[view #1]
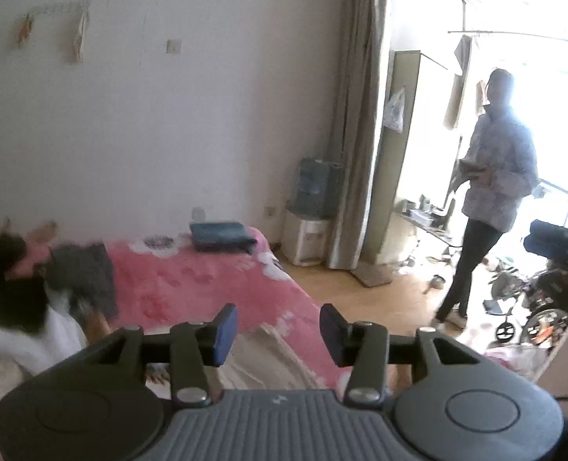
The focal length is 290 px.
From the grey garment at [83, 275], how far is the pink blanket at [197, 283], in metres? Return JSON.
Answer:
{"value_m": 0.40}
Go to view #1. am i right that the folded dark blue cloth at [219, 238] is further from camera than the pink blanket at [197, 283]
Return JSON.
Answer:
{"value": true}
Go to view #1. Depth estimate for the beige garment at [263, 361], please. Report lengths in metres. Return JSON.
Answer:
{"value_m": 0.65}
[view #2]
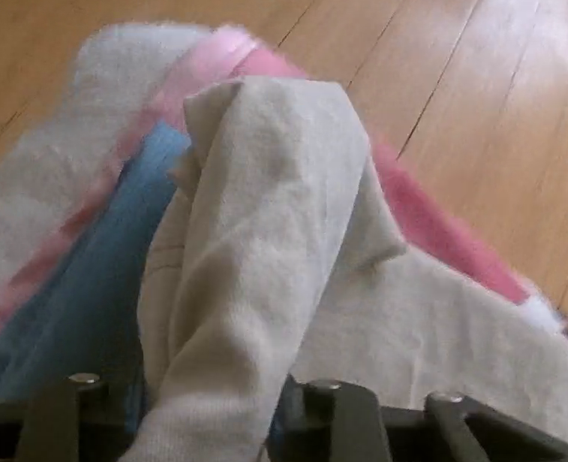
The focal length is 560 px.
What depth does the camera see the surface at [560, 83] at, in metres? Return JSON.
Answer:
{"value_m": 1.07}
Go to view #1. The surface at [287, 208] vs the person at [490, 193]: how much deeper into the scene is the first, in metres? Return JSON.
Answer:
{"value_m": 0.95}
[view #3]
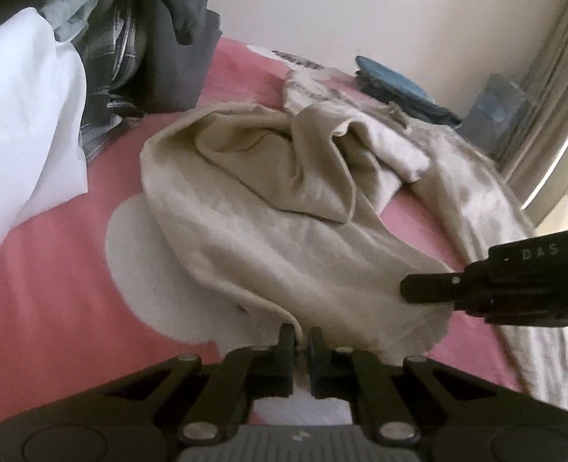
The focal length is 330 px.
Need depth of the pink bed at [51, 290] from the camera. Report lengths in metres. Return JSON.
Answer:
{"value_m": 0.15}
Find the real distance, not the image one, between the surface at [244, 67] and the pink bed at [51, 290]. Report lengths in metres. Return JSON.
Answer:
{"value_m": 0.48}
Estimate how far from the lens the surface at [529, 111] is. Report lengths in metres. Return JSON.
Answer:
{"value_m": 1.26}
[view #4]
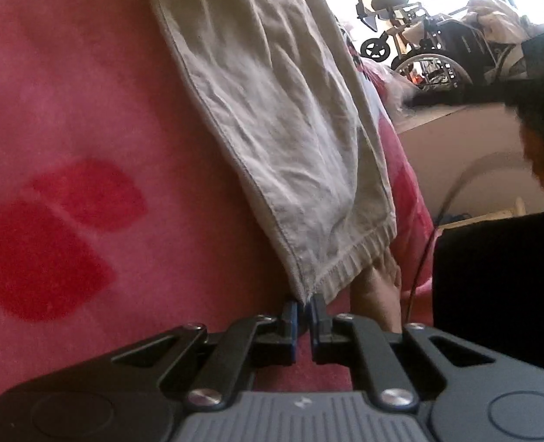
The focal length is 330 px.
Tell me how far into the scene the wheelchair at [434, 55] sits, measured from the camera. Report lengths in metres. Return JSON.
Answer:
{"value_m": 1.26}
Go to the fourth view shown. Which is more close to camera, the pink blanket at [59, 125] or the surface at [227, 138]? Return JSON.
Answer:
{"value": "pink blanket at [59, 125]"}
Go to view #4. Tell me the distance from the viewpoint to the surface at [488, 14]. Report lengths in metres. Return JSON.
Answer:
{"value_m": 1.00}
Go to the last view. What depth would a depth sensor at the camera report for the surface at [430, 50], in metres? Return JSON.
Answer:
{"value_m": 1.30}
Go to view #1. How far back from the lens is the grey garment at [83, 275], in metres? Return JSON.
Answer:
{"value_m": 0.62}
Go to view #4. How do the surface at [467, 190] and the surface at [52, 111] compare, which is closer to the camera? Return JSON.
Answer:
{"value": "surface at [52, 111]"}
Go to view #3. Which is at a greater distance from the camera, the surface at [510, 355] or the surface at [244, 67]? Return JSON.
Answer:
{"value": "surface at [244, 67]"}
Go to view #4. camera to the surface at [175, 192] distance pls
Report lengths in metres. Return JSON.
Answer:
{"value_m": 0.12}
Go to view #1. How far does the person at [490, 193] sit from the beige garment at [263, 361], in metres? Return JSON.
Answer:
{"value_m": 1.46}
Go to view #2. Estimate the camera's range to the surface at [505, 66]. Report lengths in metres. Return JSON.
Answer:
{"value_m": 1.03}
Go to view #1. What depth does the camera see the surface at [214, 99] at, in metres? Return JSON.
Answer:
{"value_m": 1.74}
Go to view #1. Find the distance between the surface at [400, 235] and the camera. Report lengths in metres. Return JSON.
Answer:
{"value_m": 2.26}
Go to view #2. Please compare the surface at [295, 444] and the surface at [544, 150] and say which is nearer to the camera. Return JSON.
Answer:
{"value": "surface at [295, 444]"}
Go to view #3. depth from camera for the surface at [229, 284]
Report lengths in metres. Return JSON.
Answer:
{"value_m": 0.19}
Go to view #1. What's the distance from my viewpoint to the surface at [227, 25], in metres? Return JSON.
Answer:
{"value_m": 1.56}
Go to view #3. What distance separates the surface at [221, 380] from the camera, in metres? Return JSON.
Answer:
{"value_m": 0.08}
